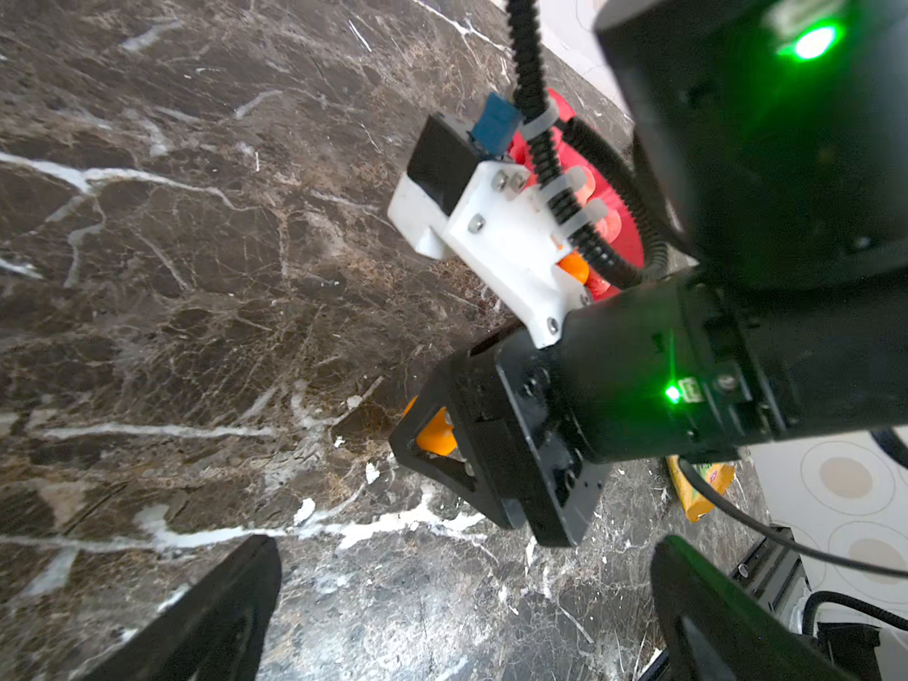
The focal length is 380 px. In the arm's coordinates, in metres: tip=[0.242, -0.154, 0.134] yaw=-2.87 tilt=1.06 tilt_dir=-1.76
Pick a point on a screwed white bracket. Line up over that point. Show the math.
Screwed white bracket: pixel (508, 248)
Going straight down, the gripper lands at: (301, 542)
Gap right in the picture ~ 0.022 m
Gap up in the picture ~ 0.098 m
Picture right, in the arm's axes = (cos(yaw), sin(yaw)) = (cos(-2.87), sin(-2.87)) = (-0.963, -0.268)
Picture up, in the arm's axes = (-sin(yaw), cos(yaw)) = (0.268, -0.963)
Move = gap right * picture right + gap up * picture up = 0.022 * (-0.963, -0.268) + 0.098 * (0.268, -0.963) = (0.005, -0.100) m
Target = tip + move = (0.242, -0.154) + (0.005, -0.100) = (0.247, -0.254) m
Distance to move = sqrt(0.005**2 + (-0.100)**2) = 0.100 m
Already lined up (within 0.02 m)? 0.100 >= 0.02, so no
